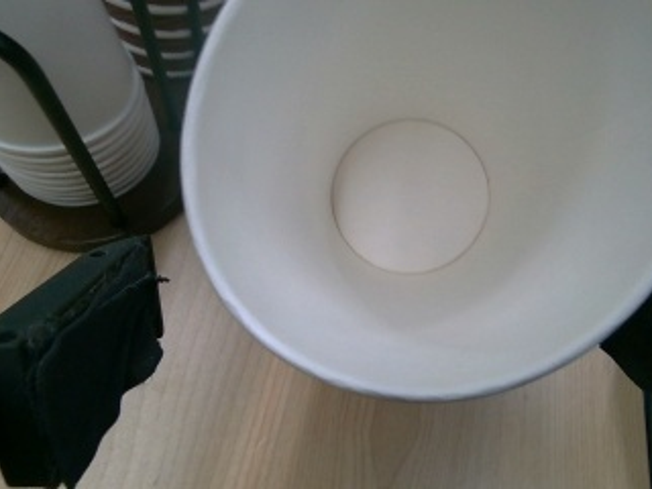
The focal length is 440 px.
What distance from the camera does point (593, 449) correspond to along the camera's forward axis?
0.211 metres

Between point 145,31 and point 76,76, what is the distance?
0.041 meters

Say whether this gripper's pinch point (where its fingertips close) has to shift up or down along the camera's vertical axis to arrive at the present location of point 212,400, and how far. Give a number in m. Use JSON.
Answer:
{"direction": "down", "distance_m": 0.064}

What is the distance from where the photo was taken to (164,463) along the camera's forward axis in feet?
0.614

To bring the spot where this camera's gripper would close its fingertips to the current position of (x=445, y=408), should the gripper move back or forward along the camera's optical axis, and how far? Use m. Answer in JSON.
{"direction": "forward", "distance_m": 0.098}

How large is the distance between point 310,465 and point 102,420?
14.1 centimetres

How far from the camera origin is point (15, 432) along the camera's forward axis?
61 millimetres

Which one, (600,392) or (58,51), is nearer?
(58,51)

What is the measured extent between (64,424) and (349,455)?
157 millimetres

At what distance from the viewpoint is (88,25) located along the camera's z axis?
0.163 m

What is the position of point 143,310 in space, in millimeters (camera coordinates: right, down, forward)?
(-35, 13, 84)

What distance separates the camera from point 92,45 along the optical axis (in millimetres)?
168

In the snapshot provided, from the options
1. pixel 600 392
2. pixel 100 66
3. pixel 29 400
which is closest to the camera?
pixel 29 400

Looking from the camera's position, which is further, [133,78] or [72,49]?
[133,78]

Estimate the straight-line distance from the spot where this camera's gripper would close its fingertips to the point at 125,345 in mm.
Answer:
59

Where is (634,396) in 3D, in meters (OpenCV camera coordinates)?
(0.160, 0.078, 0.225)

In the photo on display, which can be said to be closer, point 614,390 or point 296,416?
point 296,416

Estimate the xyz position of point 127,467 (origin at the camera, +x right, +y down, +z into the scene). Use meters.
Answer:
(-0.083, 0.094, 0.185)

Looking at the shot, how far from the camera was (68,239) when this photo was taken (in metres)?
0.215

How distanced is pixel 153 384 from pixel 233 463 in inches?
1.98

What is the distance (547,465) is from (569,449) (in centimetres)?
1.5

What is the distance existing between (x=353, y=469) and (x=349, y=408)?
2.6 cm

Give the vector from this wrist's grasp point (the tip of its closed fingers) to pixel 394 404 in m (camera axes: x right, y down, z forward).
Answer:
(0.021, 0.070, 0.097)

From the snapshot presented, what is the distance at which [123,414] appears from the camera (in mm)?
193

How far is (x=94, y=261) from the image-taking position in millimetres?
78

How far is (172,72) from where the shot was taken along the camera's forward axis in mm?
255

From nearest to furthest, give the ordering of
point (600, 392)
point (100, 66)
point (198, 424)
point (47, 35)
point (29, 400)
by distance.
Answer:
point (29, 400), point (47, 35), point (100, 66), point (198, 424), point (600, 392)
